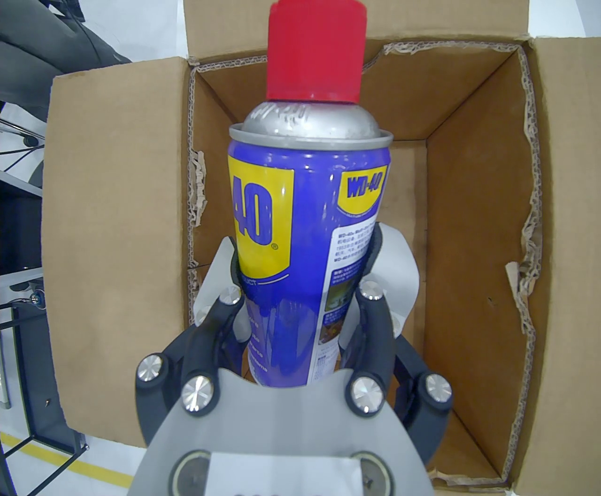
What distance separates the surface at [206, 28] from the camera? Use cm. 14.4 centimetres
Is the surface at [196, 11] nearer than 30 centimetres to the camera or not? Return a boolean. true
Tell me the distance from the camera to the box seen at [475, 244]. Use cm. 18.1 centimetres
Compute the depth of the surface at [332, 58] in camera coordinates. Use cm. 6.4 centimetres
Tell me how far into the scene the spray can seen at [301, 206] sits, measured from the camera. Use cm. 7.0 centimetres
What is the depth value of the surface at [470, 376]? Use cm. 18.1 centimetres
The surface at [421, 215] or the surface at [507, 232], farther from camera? the surface at [421, 215]
